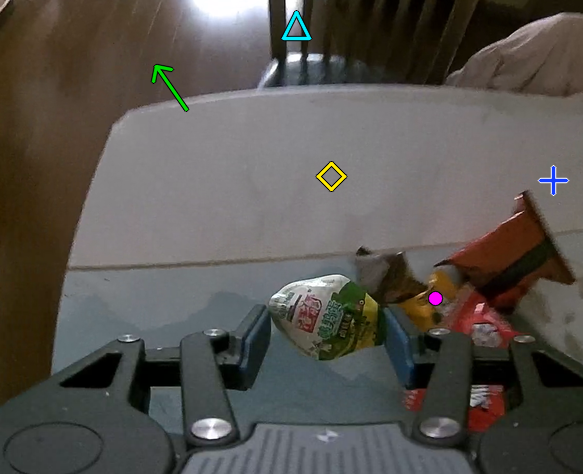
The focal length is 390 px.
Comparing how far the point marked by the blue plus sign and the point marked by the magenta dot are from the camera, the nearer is the point marked by the magenta dot.
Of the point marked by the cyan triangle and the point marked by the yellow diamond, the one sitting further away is the point marked by the cyan triangle.
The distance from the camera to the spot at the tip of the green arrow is 146.5 centimetres.
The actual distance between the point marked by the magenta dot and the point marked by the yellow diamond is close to 14.0 centimetres.
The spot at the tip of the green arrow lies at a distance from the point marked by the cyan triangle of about 62.7 centimetres.
